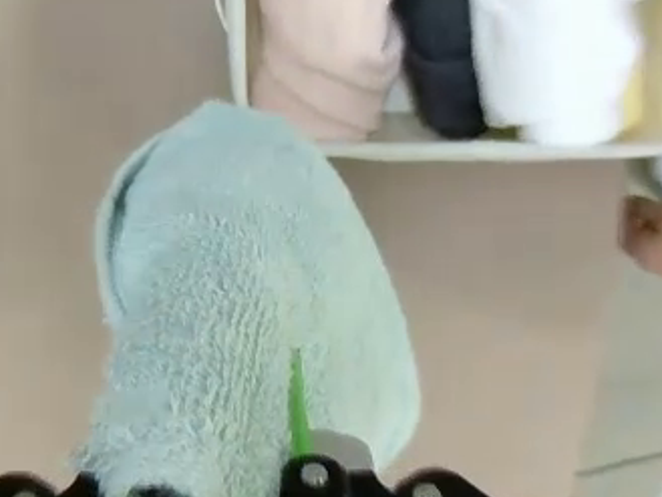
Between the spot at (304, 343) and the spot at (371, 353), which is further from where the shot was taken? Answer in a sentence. The spot at (371, 353), it's more distant.
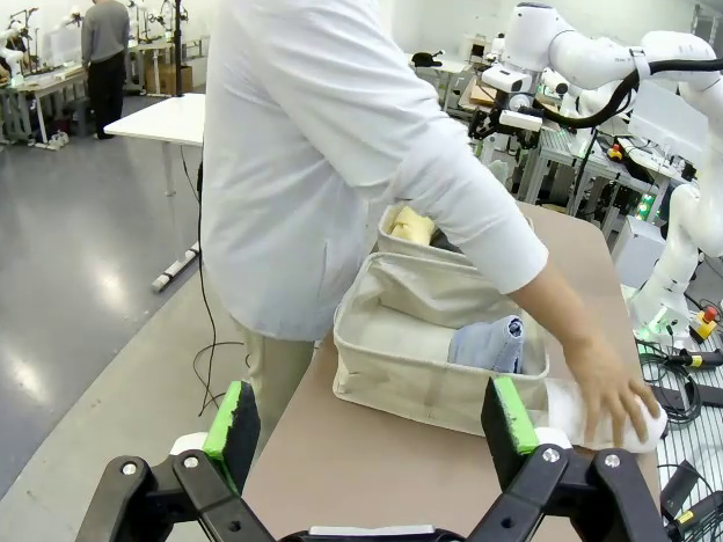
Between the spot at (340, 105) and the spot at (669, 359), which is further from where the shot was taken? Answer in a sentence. The spot at (669, 359), it's more distant.
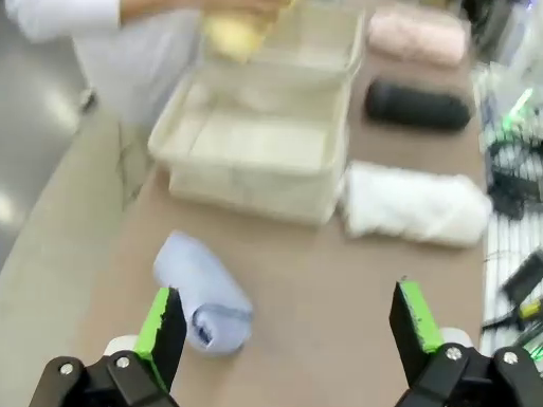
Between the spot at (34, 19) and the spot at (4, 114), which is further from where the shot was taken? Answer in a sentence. The spot at (4, 114), it's more distant.
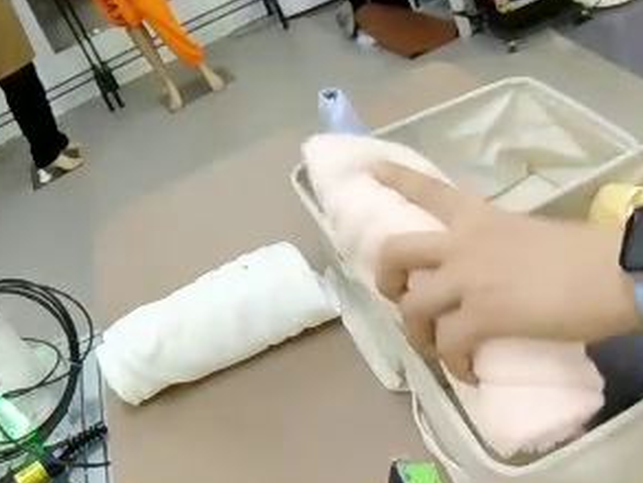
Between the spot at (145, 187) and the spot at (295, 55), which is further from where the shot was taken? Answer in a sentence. The spot at (295, 55), it's more distant.
